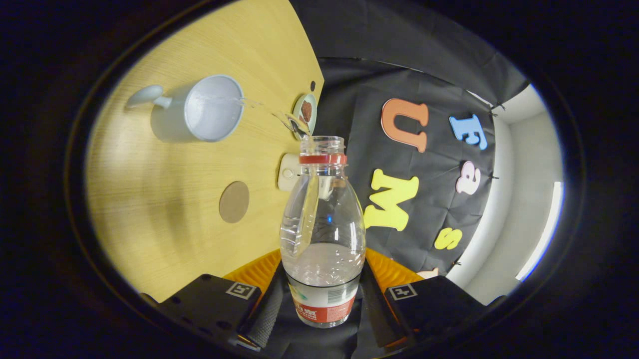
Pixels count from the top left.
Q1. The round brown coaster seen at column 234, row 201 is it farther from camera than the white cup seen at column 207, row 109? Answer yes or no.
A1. yes

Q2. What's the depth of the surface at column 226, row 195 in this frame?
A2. approximately 297 mm

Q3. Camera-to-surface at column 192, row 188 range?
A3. approximately 204 mm

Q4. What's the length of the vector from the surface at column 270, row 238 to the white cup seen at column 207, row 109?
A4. approximately 541 mm

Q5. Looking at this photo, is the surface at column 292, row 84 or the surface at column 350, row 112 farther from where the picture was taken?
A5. the surface at column 350, row 112

